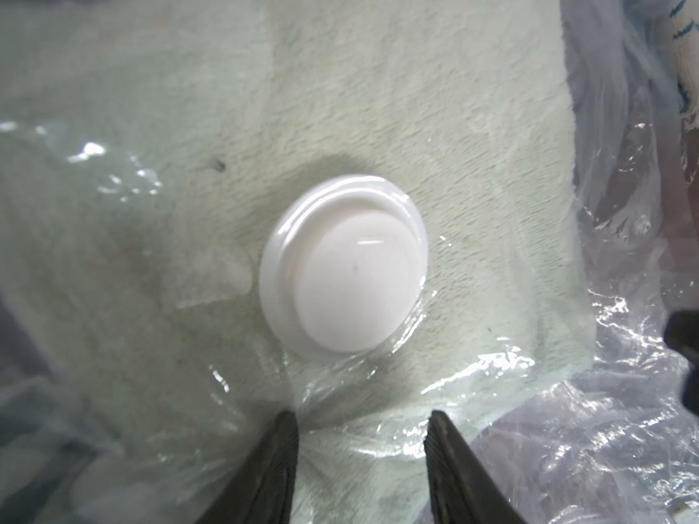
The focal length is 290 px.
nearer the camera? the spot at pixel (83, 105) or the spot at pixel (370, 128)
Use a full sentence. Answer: Between the spot at pixel (83, 105) and the spot at pixel (370, 128), the one closer to the camera is the spot at pixel (83, 105).
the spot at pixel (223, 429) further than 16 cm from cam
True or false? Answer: False.
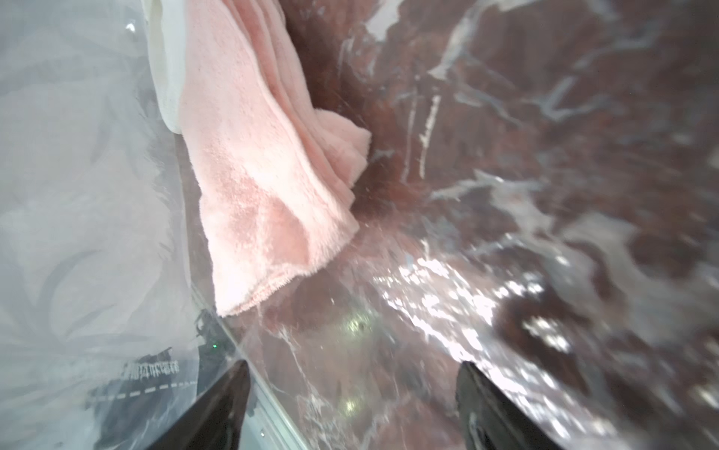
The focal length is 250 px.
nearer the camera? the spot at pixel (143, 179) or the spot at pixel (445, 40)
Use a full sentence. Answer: Between the spot at pixel (143, 179) and the spot at pixel (445, 40), the one closer to the camera is the spot at pixel (445, 40).
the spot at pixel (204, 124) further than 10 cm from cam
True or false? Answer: True.
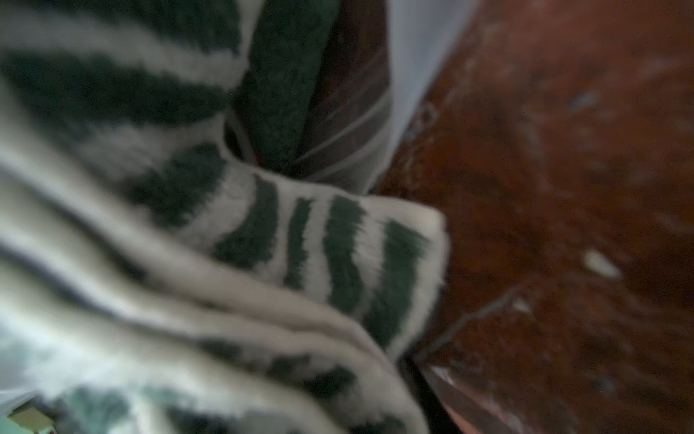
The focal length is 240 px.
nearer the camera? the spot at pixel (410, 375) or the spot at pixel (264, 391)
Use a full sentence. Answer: Between the spot at pixel (410, 375) and the spot at pixel (264, 391), the one closer to the camera is the spot at pixel (264, 391).
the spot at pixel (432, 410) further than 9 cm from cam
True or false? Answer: False.
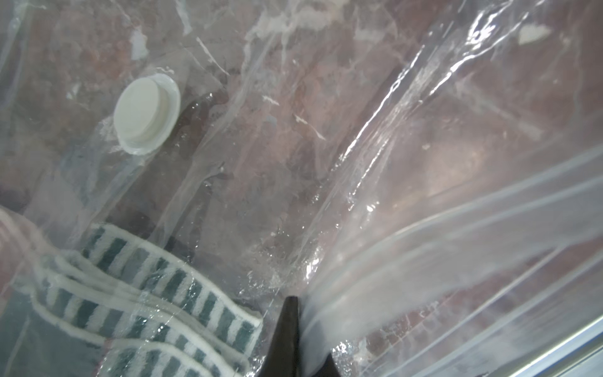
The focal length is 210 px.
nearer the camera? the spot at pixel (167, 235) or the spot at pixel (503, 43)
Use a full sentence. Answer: Between the spot at pixel (167, 235) and the spot at pixel (503, 43), the one closer to the camera is the spot at pixel (503, 43).
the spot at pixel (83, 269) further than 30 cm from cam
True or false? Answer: False.
